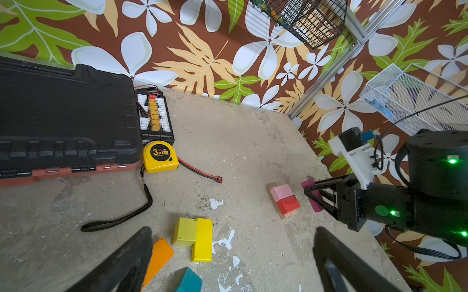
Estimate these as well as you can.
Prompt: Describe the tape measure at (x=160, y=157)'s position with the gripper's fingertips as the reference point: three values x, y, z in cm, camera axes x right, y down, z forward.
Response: (-13.1, -2.8, 20.3)

